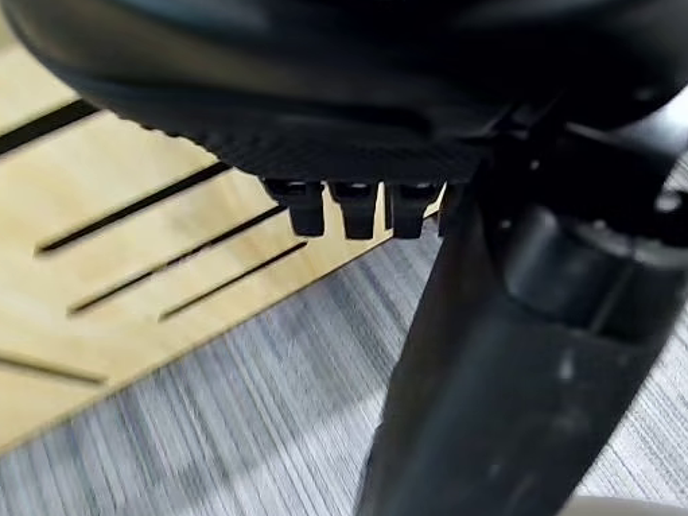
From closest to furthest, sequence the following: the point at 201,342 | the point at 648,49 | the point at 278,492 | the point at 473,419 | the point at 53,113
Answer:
the point at 648,49 < the point at 473,419 < the point at 53,113 < the point at 278,492 < the point at 201,342

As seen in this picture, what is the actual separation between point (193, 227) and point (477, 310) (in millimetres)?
369

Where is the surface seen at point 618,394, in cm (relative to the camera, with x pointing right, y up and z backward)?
(4.1, -2.0, -5.6)

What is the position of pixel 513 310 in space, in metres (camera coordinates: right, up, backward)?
(0.023, -0.007, -0.054)

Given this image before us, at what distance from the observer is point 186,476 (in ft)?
1.915

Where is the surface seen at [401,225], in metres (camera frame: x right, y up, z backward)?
(0.022, 0.012, -0.149)

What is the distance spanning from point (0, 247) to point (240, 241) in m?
0.186

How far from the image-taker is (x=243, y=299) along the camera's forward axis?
1.822 feet

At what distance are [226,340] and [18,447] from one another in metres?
0.325

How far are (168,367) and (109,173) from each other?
0.423 meters

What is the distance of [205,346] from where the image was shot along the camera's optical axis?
0.652 metres

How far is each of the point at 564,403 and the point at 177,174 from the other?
1.074 ft

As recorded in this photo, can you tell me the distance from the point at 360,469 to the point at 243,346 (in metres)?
0.253

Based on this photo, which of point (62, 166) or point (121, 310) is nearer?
point (62, 166)

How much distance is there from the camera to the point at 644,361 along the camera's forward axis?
0.053 m

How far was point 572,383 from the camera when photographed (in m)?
0.056

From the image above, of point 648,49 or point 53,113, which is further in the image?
point 53,113

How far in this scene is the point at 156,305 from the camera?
46.7 cm

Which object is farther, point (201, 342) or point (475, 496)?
point (201, 342)

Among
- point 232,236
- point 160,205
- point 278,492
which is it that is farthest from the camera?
point 278,492

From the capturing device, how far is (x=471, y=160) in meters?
0.067

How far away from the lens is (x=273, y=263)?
51.9cm

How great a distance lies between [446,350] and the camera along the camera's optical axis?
0.064m
